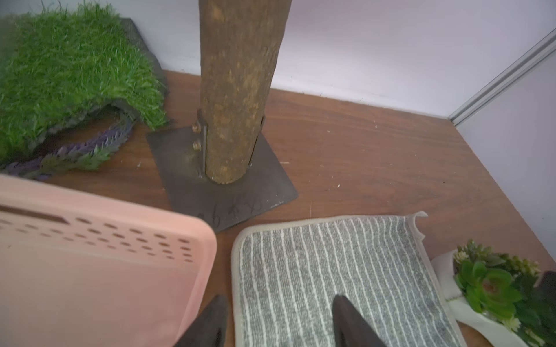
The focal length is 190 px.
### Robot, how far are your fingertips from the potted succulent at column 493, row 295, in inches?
10.7 in

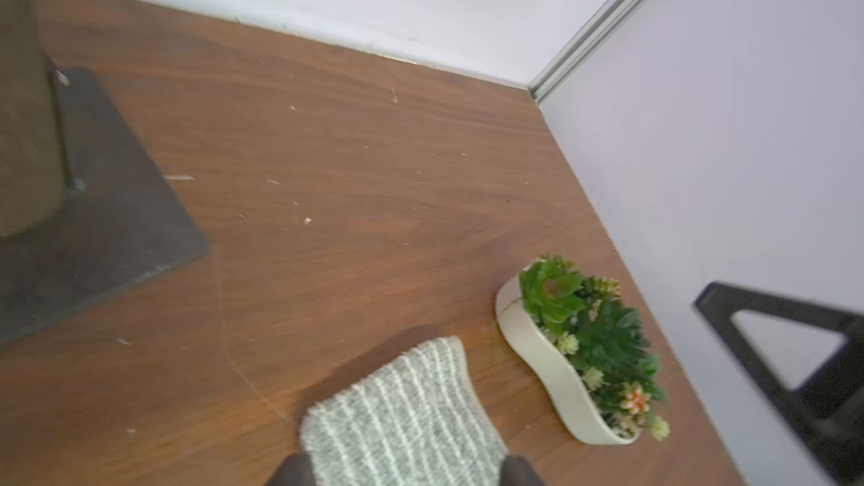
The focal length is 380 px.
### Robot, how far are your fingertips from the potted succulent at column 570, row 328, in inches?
10.6 in

